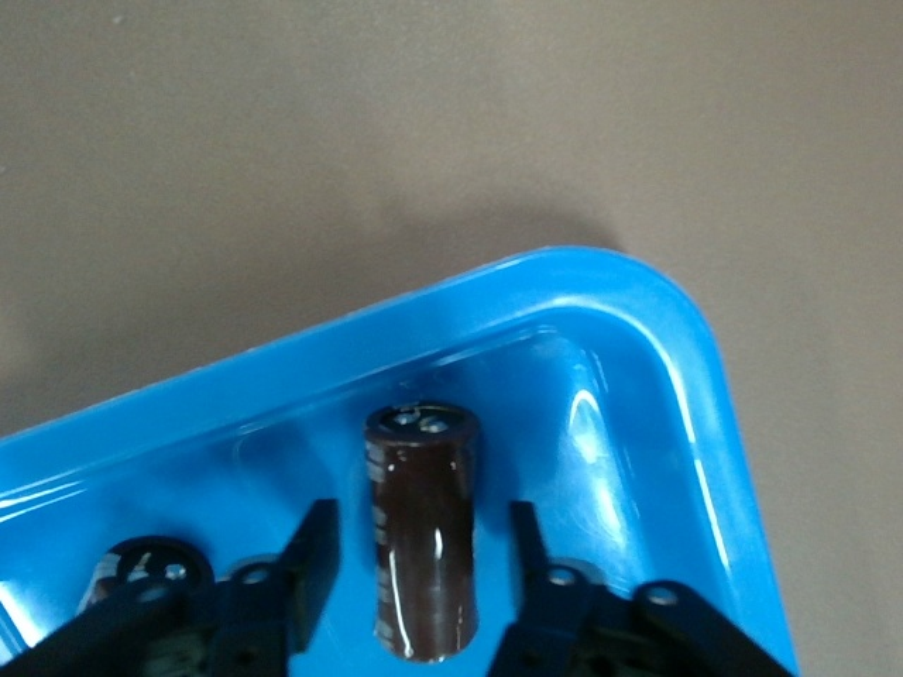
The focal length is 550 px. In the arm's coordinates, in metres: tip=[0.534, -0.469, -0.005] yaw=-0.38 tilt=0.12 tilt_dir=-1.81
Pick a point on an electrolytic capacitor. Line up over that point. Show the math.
Electrolytic capacitor: pixel (421, 529)
Spot straight below the gripper: (421, 551)
Error right in the picture ≈ 0.003 m
Error up in the picture ≈ 0.026 m
Picture right, in the arm's axes = (cos(yaw), sin(yaw)) = (cos(-0.38), sin(-0.38)) = (0.929, -0.371)
Picture up, in the arm's axes = (-sin(yaw), cos(yaw)) = (0.371, 0.929)
Move = error right · picture right + error up · picture up = 0.003 · (0.929, -0.371) + 0.026 · (0.371, 0.929) = (0.012, 0.023) m
New position = tip + move = (0.534, -0.469) + (0.012, 0.023) = (0.546, -0.446) m
Distance to move = √(0.012² + 0.023²) = 0.026 m
Lined up to begin with (within 0.02 m)? 0.026 ≥ 0.02, so no
